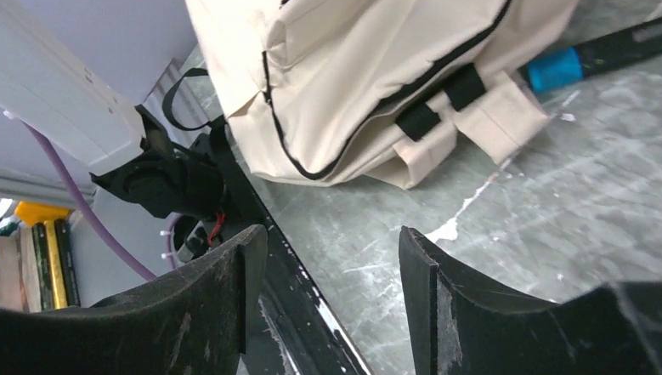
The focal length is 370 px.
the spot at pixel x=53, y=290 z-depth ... 60.8 centimeters.
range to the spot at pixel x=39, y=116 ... 27.9 centimeters.
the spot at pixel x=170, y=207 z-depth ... 38.8 centimeters.
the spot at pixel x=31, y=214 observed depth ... 67.2 centimeters.
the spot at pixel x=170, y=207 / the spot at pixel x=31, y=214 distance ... 46.3 centimeters.
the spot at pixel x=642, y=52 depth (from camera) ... 24.2 centimeters.
